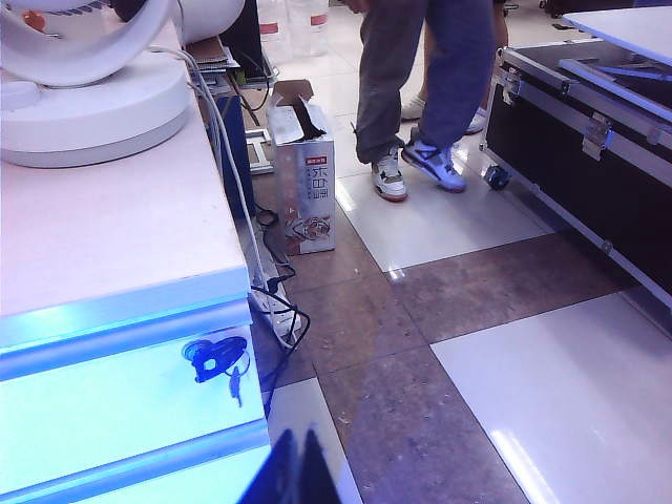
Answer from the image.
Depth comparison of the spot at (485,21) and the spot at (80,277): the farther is the spot at (485,21).
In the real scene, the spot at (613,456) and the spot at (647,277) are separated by 1.7 feet, point to point.
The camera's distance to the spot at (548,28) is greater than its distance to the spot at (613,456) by 7.6 feet.
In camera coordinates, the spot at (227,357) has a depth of 1.2 feet.
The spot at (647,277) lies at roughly 4.3 feet from the camera.
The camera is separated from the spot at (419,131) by 6.1 feet.
